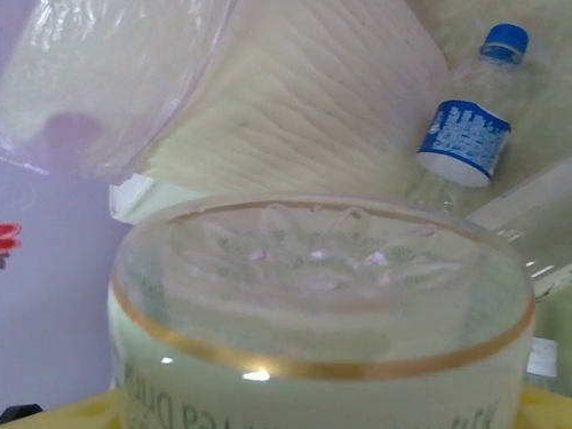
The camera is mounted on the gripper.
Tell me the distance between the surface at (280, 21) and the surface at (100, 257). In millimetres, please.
642 millimetres

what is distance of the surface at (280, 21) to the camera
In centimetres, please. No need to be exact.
24 centimetres

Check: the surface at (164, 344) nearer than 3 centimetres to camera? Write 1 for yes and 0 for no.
0

